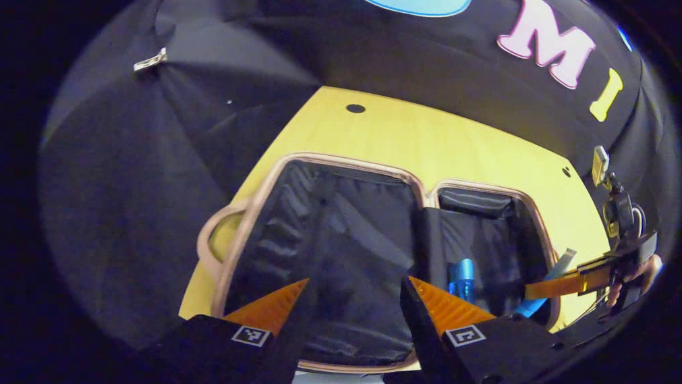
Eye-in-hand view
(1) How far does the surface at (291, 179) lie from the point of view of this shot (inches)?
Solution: 12.9 in
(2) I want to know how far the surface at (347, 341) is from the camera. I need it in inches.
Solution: 7.7 in
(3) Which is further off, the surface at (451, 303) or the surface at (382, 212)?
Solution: the surface at (382, 212)
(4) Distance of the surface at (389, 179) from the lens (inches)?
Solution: 13.4 in
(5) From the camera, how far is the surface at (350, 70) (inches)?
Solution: 21.8 in
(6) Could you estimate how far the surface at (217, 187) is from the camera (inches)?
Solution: 22.1 in
